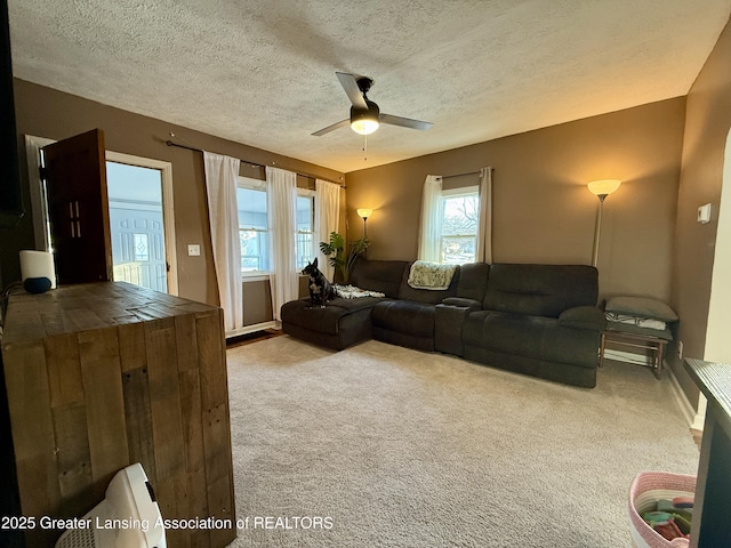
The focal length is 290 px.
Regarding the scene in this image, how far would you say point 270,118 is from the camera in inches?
122

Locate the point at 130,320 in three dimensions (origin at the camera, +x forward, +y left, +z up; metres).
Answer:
(0.93, 0.76, -0.15)

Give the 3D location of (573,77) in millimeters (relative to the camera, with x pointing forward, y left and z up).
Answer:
(2334, -1698, 1605)

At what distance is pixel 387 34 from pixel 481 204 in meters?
2.51

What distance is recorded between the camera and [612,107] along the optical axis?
9.43 ft

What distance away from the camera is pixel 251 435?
6.13ft

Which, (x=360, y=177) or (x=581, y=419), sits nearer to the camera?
(x=581, y=419)

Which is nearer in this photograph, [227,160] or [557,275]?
[557,275]

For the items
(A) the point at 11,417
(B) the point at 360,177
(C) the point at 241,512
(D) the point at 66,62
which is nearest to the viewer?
(A) the point at 11,417

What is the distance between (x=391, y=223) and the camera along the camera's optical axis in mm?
4871

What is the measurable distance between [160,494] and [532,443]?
1920 mm

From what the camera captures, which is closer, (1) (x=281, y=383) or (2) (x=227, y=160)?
(1) (x=281, y=383)

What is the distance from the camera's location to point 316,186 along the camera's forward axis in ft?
15.8

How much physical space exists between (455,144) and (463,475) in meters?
3.84

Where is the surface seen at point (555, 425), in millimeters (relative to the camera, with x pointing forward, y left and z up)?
(1941, -1289, -1025)

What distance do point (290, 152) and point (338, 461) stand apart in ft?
13.2

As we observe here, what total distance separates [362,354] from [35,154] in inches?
137

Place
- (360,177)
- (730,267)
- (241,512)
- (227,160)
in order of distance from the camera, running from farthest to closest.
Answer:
(360,177) > (227,160) > (730,267) > (241,512)

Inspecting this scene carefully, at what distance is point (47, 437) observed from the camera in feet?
2.45

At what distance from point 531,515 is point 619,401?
1.56 m

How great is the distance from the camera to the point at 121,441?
0.88 metres

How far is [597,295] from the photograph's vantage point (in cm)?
299

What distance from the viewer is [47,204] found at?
2.49 metres
